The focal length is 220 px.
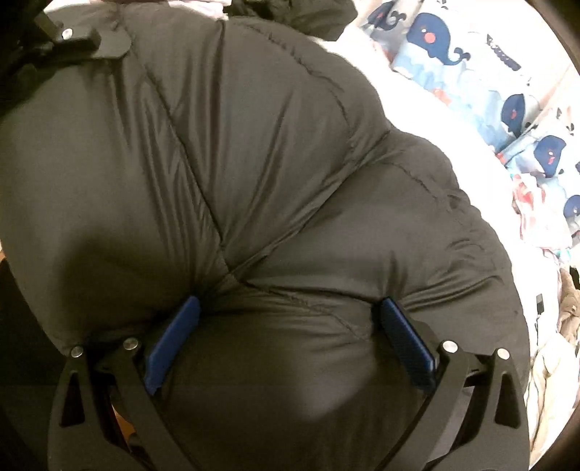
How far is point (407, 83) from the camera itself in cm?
67.1

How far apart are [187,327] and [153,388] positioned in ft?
0.141

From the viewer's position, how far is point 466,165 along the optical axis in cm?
49.1

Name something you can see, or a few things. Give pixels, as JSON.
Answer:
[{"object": "big dark puffy quilted jacket", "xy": [254, 152]}]

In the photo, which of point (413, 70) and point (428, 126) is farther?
point (413, 70)

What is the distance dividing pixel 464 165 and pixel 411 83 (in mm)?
500

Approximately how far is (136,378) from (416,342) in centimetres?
10.8

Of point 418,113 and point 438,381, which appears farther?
point 418,113

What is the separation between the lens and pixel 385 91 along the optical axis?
567 millimetres

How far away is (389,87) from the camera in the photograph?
590 mm

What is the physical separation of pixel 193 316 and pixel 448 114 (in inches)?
40.70

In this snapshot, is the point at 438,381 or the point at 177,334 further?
the point at 177,334

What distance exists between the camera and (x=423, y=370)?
2.46 inches

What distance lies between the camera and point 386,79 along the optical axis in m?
0.611

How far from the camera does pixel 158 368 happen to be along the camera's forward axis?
65 mm

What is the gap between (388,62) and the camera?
71.8cm

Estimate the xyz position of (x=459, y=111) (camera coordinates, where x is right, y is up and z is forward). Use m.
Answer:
(0.768, 0.565, 0.662)

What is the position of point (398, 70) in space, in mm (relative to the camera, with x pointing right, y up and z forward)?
(496, 748, 708)
